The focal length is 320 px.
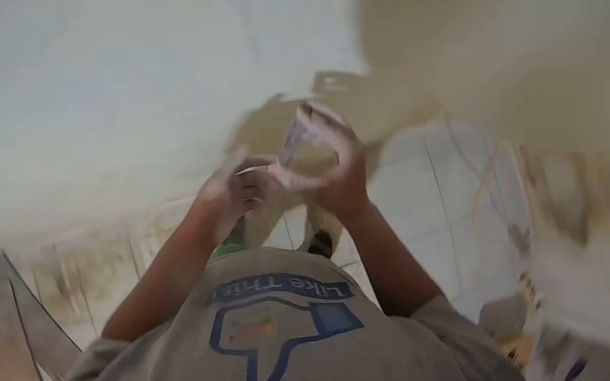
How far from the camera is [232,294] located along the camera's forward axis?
35.6cm

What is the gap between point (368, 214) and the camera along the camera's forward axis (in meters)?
0.392

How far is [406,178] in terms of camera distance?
1559mm

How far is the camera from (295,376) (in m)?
0.219

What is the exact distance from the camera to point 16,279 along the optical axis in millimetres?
1194

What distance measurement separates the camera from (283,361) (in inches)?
9.35

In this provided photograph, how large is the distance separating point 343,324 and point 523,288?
1254mm

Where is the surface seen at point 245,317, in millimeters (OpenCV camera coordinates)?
(-58, 132, 304)

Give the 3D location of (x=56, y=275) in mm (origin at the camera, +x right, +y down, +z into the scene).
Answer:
(-1325, 500, 1268)

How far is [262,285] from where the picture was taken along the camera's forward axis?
36.7cm

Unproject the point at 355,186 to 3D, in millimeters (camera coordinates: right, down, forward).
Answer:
(63, -4, 383)

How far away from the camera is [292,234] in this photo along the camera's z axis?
1428mm

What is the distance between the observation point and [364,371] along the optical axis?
0.221 metres
